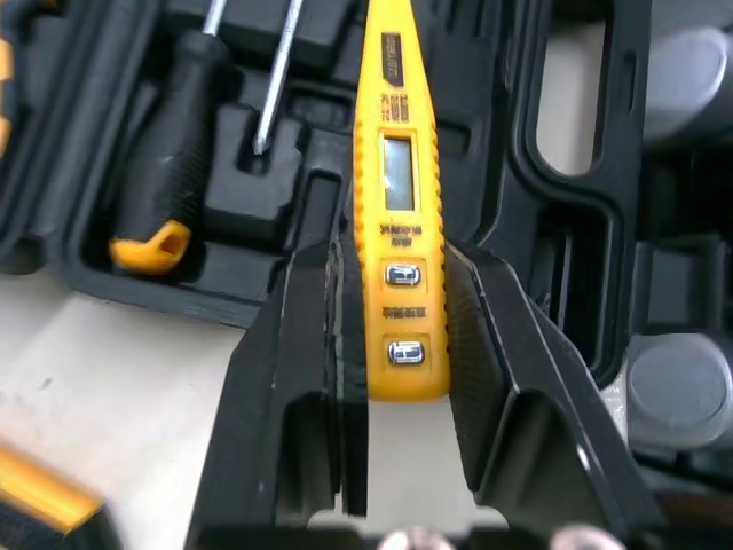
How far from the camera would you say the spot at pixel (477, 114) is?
around 16.2 cm
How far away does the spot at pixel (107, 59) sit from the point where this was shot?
around 14.4 cm
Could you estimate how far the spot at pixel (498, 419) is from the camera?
around 6.0 cm
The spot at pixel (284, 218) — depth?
around 14.5 cm
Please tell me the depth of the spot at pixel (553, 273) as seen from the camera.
around 15.7 cm
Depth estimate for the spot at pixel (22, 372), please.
around 14.9 cm
